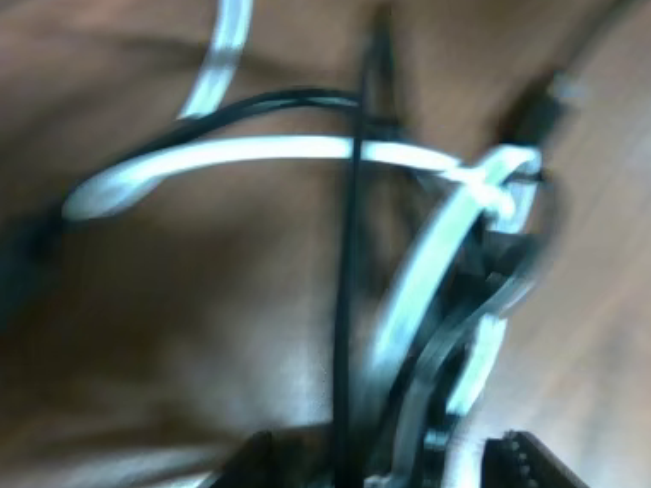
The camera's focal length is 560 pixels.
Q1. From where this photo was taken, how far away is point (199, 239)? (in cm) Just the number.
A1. 14.4

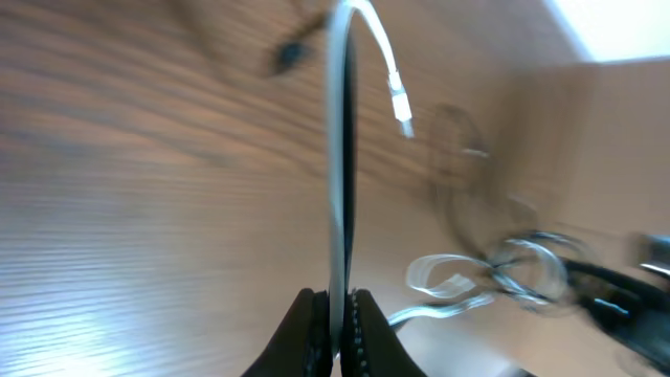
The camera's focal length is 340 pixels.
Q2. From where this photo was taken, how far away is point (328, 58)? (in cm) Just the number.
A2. 29.2

